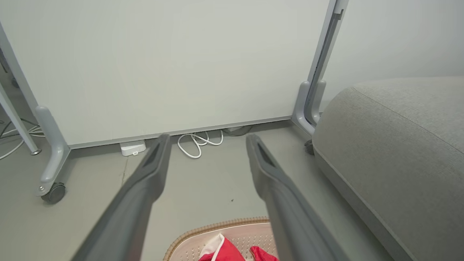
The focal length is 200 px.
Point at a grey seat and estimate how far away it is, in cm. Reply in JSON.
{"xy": [392, 136], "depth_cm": 39.9}
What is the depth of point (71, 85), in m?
0.586
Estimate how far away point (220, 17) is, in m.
0.581
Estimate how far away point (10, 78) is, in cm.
137.6
